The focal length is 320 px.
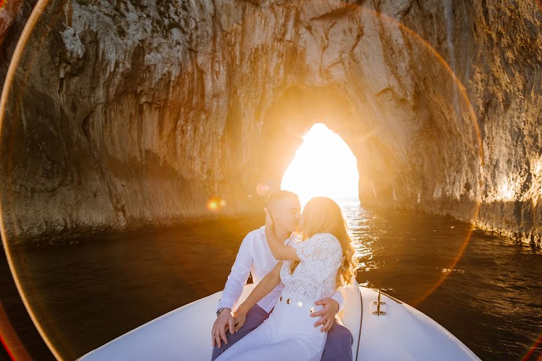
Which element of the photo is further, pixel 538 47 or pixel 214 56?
pixel 214 56

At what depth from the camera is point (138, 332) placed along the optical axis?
7.52ft

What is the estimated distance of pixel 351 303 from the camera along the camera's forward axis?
2.97 metres

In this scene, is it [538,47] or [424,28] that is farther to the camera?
[424,28]

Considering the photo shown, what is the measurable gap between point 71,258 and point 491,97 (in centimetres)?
1325

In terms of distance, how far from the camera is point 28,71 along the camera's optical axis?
1002 centimetres

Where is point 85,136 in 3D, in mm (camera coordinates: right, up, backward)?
(-6796, 1597, -11812)

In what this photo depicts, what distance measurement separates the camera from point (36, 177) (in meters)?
9.70

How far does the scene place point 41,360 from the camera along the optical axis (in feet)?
10.4

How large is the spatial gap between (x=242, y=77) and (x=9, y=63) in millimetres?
11715

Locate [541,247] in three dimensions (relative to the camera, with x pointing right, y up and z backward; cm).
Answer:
(663, -164, -791)

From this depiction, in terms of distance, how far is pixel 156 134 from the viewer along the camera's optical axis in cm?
1515

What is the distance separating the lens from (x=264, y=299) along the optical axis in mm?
2432

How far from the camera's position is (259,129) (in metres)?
21.7

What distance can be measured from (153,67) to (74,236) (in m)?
7.71

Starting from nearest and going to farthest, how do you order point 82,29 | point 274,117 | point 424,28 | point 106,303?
point 106,303
point 82,29
point 424,28
point 274,117

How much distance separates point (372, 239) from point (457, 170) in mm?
7326

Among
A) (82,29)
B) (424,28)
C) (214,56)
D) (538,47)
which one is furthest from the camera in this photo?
(214,56)

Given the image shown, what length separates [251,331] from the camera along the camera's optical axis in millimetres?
2033

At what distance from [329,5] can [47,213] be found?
16743 millimetres

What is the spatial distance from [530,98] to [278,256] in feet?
30.8

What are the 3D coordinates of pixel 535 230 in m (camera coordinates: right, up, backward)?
(6.68, -1.27, -8.16)

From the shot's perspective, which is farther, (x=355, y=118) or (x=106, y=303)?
(x=355, y=118)
